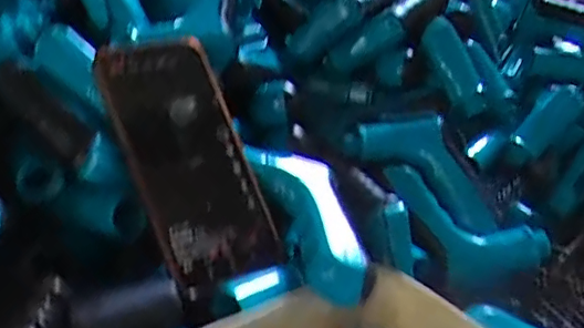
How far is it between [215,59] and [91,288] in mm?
191

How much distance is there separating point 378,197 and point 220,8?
18.3 centimetres

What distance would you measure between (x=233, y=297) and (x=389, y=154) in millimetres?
192

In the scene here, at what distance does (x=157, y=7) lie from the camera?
1.642ft

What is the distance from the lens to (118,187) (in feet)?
1.24

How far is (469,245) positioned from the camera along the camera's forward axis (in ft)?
1.54

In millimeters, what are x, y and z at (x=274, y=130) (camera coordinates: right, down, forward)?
(-14, -27, 506)

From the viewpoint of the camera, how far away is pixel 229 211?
39.9cm

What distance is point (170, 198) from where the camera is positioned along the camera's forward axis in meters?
0.38

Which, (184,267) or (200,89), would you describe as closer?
(184,267)

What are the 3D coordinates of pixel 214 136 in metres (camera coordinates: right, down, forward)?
(-0.051, -0.018, 0.408)

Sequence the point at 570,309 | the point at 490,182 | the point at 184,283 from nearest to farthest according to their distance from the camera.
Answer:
the point at 184,283 → the point at 570,309 → the point at 490,182

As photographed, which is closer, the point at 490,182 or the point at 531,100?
the point at 490,182

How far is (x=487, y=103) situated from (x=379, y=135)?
0.11 m

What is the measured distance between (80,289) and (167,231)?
70 mm

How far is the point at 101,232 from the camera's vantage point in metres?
0.38

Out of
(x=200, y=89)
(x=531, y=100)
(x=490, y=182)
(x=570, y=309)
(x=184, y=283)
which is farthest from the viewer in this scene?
(x=531, y=100)

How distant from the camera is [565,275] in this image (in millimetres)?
487

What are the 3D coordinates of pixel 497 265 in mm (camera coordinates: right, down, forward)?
(155, 76, 470)

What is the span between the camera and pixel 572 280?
483 mm

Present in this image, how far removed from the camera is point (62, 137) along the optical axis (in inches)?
15.16

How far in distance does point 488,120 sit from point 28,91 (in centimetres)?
38.8

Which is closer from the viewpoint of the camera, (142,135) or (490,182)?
(142,135)
